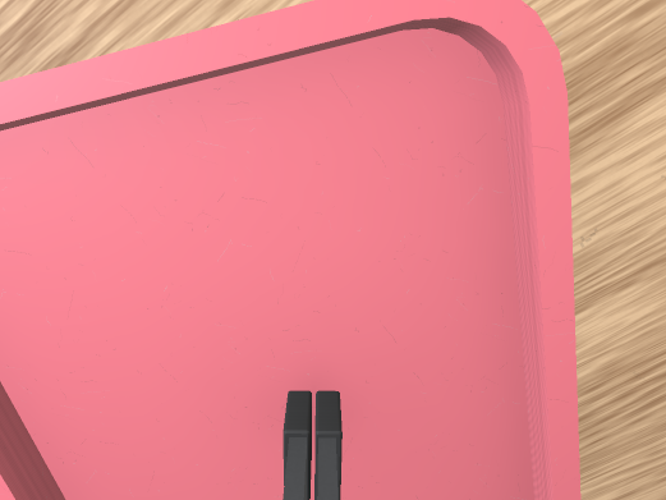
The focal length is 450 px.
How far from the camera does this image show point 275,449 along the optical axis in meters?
0.12

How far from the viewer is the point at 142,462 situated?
0.12m

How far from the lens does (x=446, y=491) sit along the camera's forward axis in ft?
0.43

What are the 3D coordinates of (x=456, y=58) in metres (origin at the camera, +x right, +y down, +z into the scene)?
(0.025, -0.039, 0.093)

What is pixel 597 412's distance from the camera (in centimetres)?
12.6

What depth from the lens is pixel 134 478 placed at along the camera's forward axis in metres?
0.13

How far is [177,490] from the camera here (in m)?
0.13

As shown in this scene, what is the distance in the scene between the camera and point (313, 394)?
4.67 inches

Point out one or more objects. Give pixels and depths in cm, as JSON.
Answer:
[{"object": "tray", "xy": [258, 278], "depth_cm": 10.8}]

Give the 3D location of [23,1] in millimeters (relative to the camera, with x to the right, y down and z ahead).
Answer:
(-63, -51, 90)

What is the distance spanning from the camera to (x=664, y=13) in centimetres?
9.4
